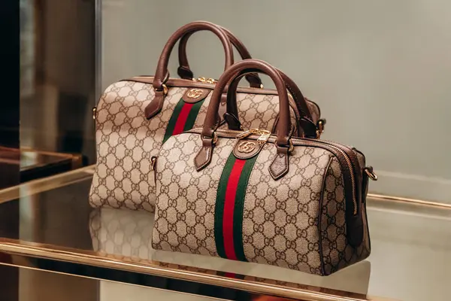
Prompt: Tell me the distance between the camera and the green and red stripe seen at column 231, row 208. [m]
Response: 1.38 m

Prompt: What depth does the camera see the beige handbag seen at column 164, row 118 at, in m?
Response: 1.60 m

